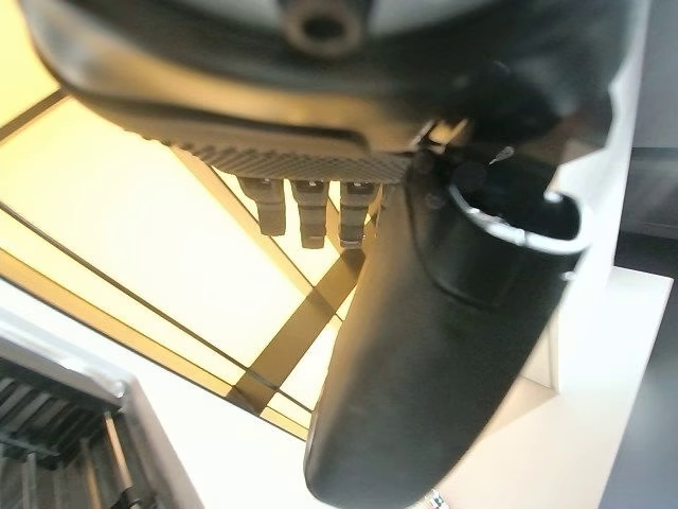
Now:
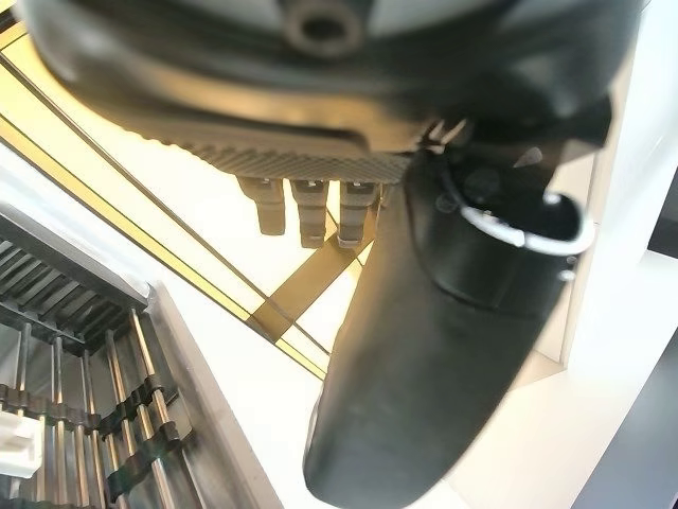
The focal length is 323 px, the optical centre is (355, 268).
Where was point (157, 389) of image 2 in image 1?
[135, 504]
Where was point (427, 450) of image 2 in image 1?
on the gripper
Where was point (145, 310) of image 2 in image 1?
[120, 410]
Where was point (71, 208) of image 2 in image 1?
[41, 317]
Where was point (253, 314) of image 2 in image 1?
[235, 385]
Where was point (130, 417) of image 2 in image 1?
out of view
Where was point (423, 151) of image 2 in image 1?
on the gripper
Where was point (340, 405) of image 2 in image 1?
on the gripper
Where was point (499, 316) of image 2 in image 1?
on the gripper
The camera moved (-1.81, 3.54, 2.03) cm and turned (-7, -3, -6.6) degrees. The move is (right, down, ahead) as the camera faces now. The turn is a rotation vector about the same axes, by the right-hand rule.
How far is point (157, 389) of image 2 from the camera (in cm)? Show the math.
Same point in image 1: (135, 504)
Lens distortion: small
With the camera's turn undone = (135, 504) rotated by (7, 3, 6.6) degrees = (152, 419)
Disparity in y = 419 − 389 = 30 px
Pixels from centre = 419 − 268 = 151 px
Depth = (focal length × move down − pixels from centre × move ahead) / disparity = (323 × 3.54 − 151 × 2.03) / 30 = (1143.42 − 306.53) / 30 = 836.89 / 30 = 27.9 cm
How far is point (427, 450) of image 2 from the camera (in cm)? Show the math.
Same point in image 1: it moves with the camera, so can't triangulate
Estimated depth ≈ 7.9 cm
